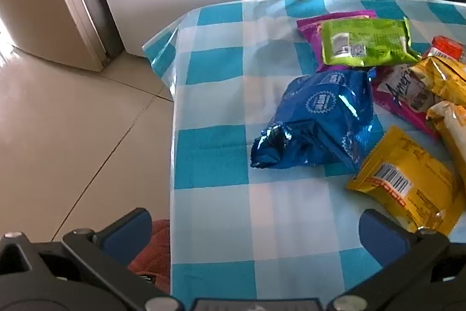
Suppose you stand behind the camera facing the same way. Which shoulder, left or right, is the yellow packet located at 408,181 closer to?
Answer: right
Would taping a card over the right half of the image leave the green packet located at 363,41 mostly uncovered?
Answer: no
